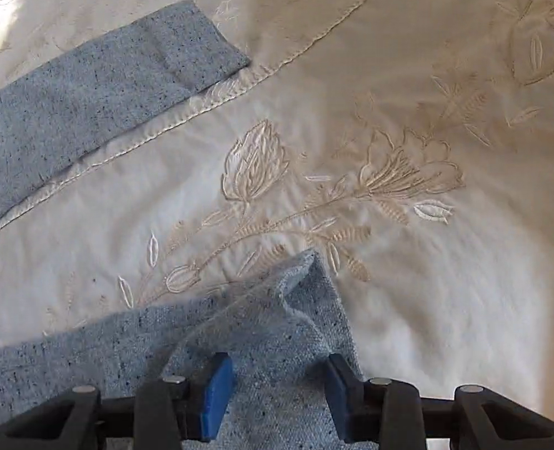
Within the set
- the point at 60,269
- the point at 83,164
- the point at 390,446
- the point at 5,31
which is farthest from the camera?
the point at 5,31

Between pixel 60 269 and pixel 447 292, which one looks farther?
pixel 60 269

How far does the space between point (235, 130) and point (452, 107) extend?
126mm

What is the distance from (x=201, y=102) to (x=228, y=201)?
8.5cm

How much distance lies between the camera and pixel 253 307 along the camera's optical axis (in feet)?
0.474

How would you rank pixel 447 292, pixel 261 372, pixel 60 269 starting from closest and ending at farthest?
pixel 261 372, pixel 447 292, pixel 60 269

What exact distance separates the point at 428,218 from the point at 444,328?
2.03 inches

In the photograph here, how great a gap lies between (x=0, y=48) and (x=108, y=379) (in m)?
0.422

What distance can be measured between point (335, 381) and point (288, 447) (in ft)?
0.134

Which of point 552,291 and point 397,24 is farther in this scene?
point 397,24

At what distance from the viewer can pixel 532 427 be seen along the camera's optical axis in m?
0.064

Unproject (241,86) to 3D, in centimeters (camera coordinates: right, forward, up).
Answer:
(-2.4, 26.8, 9.2)

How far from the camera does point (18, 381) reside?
0.177 metres

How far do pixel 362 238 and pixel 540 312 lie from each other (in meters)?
0.091

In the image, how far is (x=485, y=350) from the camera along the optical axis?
157 millimetres

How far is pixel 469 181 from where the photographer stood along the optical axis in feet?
0.605

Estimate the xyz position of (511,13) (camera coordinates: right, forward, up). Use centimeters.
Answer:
(11.9, 17.1, 11.3)

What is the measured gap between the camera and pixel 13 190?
0.251m

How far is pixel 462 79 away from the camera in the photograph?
194mm

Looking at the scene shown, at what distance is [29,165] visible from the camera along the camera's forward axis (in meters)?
0.261

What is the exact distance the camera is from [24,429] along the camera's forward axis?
65 mm

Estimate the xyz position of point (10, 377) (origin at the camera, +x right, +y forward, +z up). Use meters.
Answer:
(-0.143, 0.178, -0.077)

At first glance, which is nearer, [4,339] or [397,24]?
[4,339]
